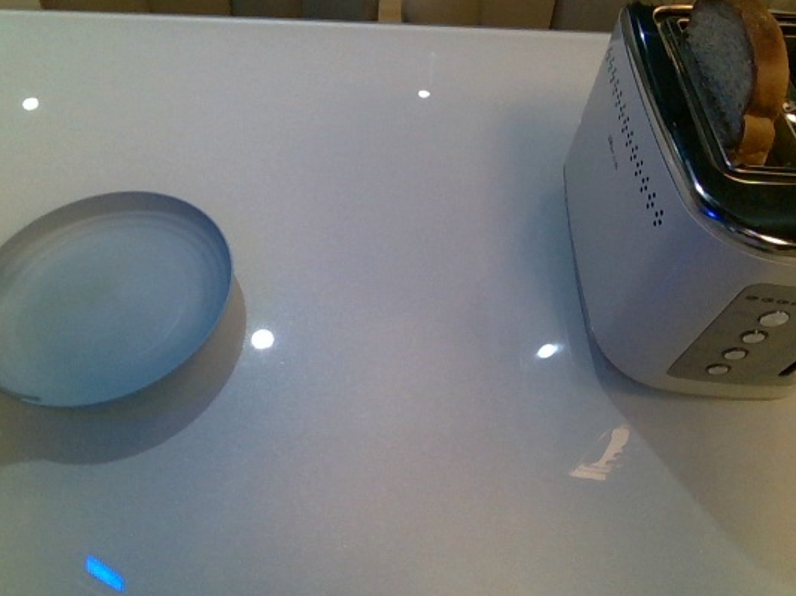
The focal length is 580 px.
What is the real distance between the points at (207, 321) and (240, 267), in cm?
7.0
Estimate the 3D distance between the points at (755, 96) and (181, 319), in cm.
40.8
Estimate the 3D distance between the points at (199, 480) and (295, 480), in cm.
6.7
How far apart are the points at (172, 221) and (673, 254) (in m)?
0.40
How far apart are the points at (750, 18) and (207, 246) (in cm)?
40.9
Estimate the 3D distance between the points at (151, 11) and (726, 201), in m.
0.91
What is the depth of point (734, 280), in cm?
30.6
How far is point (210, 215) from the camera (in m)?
0.52
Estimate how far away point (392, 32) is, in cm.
82.3
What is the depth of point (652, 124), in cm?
34.8
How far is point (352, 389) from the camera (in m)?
0.43
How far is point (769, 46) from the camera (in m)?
0.31
